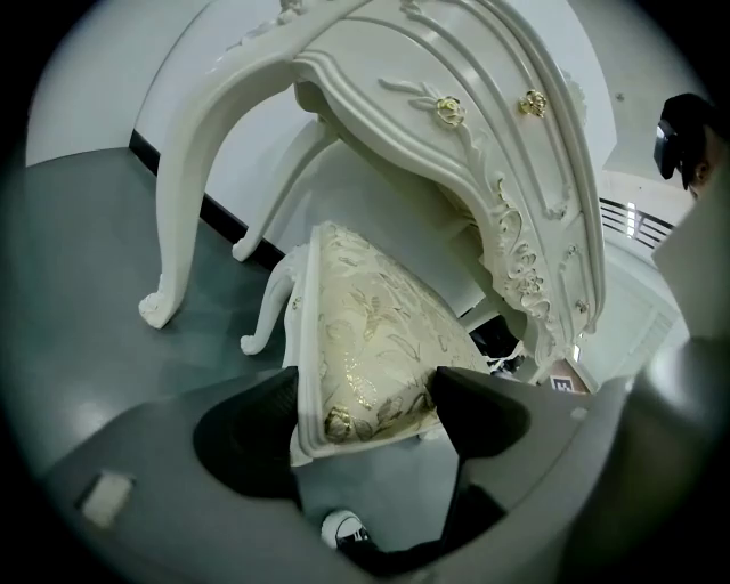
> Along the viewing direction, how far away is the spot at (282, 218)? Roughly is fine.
About 55 cm.
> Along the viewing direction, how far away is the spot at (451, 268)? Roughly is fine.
About 66 cm.
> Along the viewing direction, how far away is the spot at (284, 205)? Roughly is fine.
About 53 cm.
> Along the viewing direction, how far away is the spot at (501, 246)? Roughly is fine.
About 18 cm.
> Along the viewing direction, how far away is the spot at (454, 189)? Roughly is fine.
About 16 cm.
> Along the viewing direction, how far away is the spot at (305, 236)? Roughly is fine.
About 59 cm.
